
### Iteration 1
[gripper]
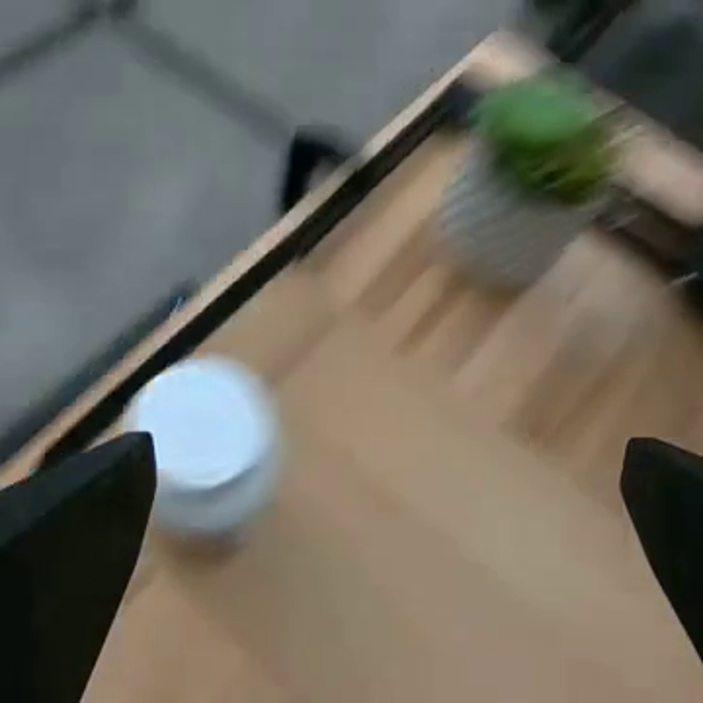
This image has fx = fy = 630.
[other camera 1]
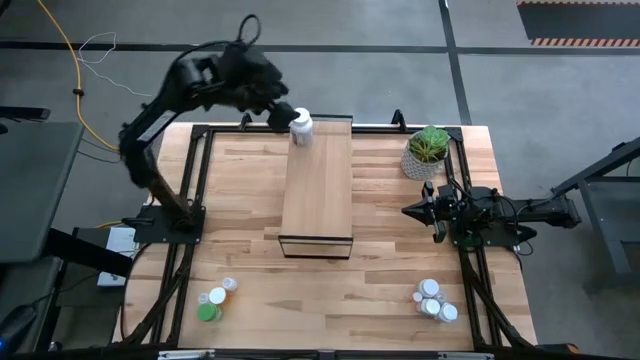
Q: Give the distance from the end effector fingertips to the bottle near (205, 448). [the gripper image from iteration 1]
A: 135 mm

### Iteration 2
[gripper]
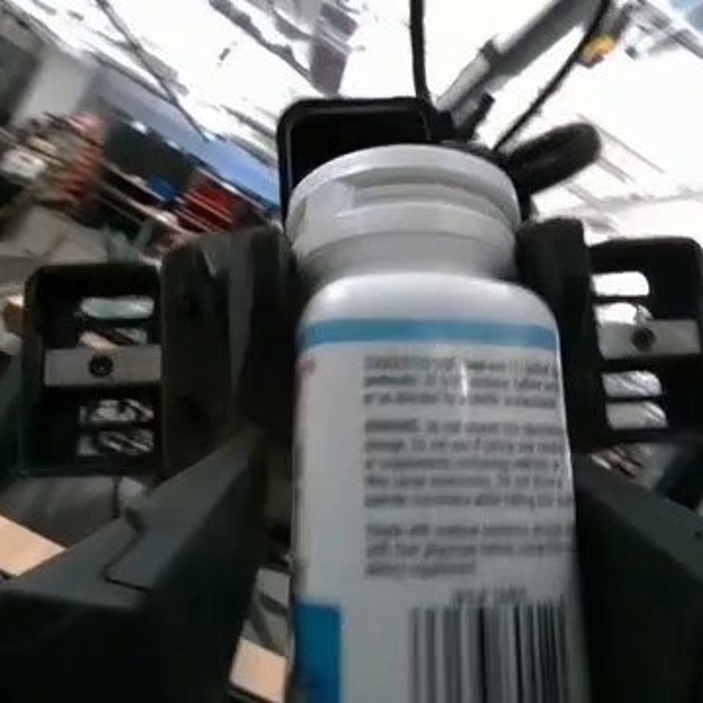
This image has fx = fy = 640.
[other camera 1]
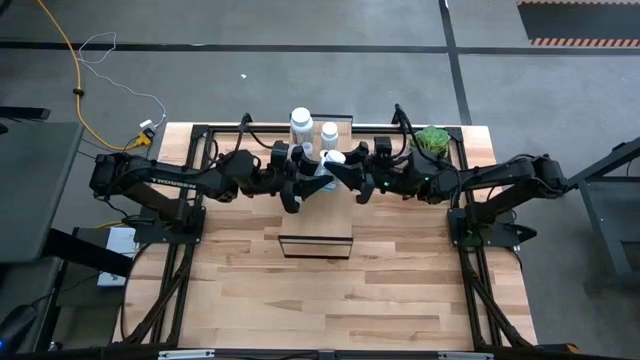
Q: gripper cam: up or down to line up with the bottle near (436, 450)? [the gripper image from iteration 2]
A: up
